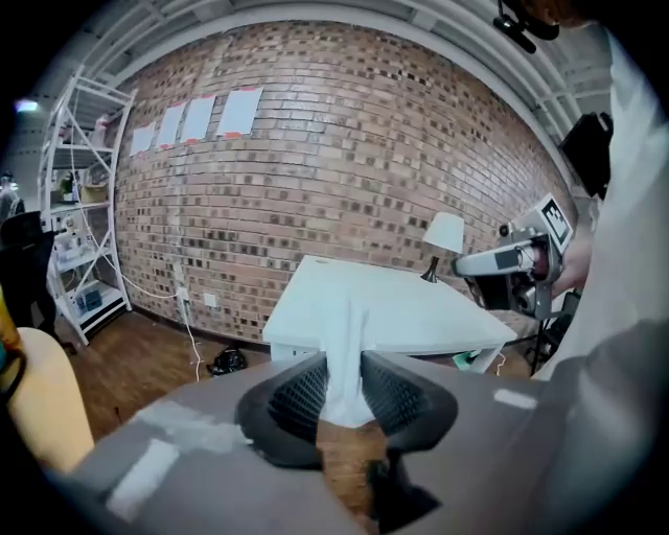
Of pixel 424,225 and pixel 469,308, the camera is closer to pixel 469,308.
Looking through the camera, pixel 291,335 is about 11.0 in away.
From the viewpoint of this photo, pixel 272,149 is 24.9 in away.
